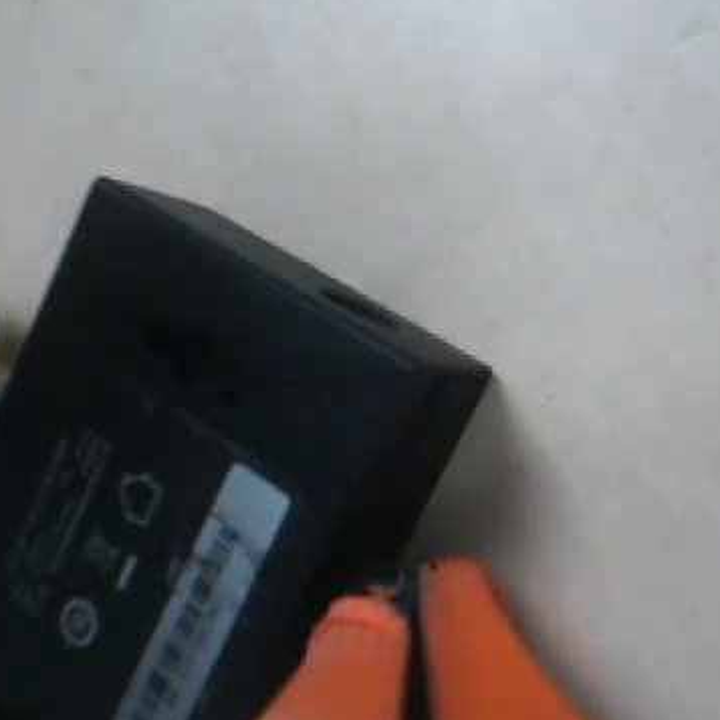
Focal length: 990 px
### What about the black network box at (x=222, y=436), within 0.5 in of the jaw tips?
no

